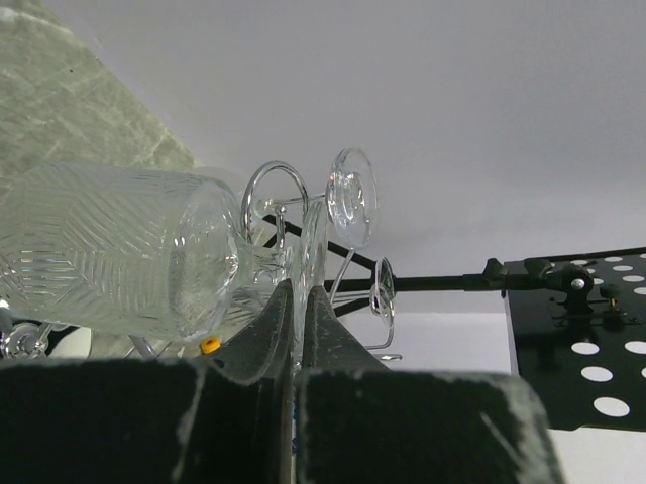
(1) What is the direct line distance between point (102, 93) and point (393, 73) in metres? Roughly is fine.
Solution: 0.35 m
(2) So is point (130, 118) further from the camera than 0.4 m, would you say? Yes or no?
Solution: yes
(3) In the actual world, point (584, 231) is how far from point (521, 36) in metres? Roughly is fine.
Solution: 0.42 m
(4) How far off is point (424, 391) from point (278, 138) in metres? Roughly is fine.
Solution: 0.58 m
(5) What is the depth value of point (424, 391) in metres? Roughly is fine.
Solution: 0.03 m
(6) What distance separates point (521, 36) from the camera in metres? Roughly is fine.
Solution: 0.41 m
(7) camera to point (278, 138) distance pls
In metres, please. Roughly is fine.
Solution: 0.59 m
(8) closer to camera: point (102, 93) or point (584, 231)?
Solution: point (102, 93)
